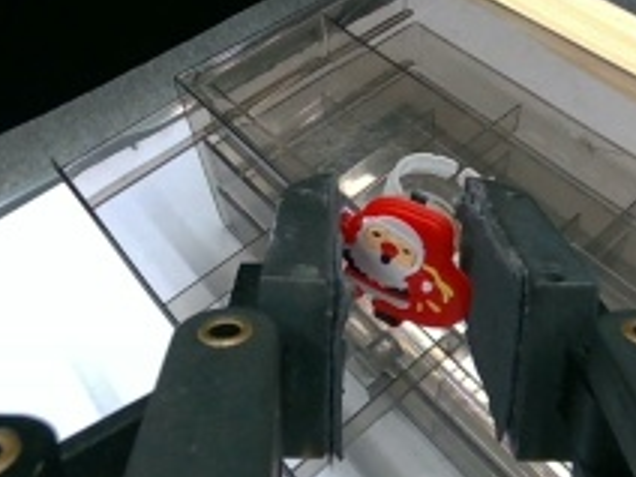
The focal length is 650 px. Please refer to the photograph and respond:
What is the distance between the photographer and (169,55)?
55.05 inches

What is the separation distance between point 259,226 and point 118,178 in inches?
2.71

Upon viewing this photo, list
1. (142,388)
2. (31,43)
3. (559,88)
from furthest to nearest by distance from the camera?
(31,43)
(142,388)
(559,88)

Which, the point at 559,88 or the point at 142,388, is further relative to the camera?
the point at 142,388

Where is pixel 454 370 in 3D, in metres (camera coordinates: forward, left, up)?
(0.216, -0.045, -0.043)

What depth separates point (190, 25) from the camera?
1.35m

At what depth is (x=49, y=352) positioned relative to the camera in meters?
0.32

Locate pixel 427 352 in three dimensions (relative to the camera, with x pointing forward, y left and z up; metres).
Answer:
(0.207, -0.035, -0.036)

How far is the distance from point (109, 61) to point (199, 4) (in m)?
0.22

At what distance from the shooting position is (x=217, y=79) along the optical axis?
0.27 m

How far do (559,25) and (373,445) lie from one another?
0.33 meters

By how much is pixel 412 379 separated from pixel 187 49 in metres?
1.32

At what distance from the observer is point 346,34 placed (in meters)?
0.28

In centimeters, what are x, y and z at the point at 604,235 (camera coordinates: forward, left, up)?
(25.3, -11.4, 0.1)

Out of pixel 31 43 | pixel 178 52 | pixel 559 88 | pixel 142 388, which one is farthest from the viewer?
pixel 178 52

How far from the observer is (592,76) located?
254 millimetres

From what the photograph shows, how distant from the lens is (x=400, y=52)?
31.8cm

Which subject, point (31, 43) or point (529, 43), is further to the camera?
point (31, 43)

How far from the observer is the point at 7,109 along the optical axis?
1228mm

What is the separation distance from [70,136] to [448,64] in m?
1.13

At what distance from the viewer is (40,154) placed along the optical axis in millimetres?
1267

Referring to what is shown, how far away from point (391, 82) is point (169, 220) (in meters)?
0.15

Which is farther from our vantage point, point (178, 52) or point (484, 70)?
point (178, 52)
